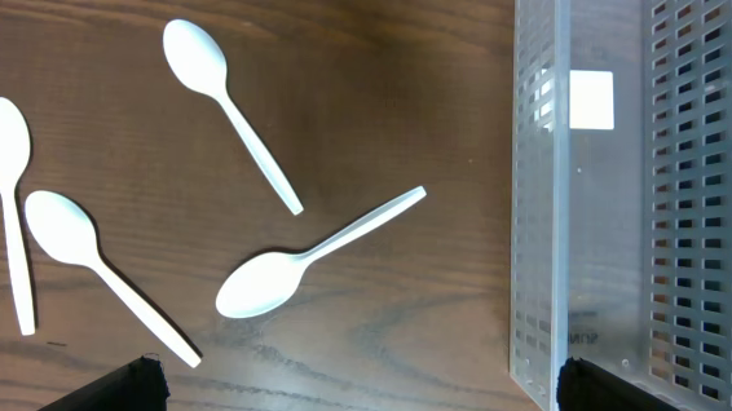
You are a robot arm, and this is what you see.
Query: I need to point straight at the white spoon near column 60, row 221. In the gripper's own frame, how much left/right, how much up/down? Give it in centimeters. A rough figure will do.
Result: left by 21 centimeters, then down by 5 centimeters
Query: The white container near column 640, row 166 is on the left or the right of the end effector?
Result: right
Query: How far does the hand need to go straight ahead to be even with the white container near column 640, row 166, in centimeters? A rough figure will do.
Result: 24 centimeters
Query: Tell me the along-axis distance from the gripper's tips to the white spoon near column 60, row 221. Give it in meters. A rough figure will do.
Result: 0.20 meters
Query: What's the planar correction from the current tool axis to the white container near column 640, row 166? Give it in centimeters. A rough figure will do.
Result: right by 22 centimeters, then down by 2 centimeters
